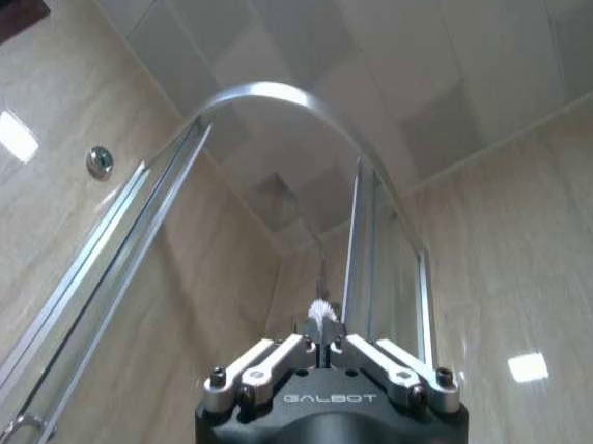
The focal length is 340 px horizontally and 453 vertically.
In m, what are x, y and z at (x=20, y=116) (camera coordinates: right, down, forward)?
(-0.944, -0.271, 1.166)

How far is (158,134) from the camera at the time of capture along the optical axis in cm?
160.8

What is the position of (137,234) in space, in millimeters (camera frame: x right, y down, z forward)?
(-448, 26, 960)

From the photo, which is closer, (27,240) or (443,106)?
(27,240)

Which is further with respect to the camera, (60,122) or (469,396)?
(60,122)

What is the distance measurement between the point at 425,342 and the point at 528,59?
0.930 meters

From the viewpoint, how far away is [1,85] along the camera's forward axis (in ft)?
3.764

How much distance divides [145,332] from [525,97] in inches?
66.49

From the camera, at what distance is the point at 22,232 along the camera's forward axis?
108.9 centimetres

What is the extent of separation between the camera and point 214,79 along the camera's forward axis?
1592mm

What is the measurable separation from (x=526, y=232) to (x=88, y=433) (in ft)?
5.131

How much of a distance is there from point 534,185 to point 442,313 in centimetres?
52.5

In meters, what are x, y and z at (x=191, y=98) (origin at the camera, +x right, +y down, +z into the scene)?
(-0.514, -0.453, 1.663)

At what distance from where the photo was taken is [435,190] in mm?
1608

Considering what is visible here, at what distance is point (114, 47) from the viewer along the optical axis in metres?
1.539

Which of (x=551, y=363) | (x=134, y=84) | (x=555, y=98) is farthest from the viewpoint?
(x=134, y=84)

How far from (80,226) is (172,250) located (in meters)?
0.371

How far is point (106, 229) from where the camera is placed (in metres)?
1.271

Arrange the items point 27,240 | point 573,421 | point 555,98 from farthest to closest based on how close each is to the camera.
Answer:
point 555,98
point 27,240
point 573,421

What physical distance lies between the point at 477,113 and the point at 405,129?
300mm

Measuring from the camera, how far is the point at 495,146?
1.509 metres

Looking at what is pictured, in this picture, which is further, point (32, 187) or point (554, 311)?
point (32, 187)

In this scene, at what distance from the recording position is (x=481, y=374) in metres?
1.053
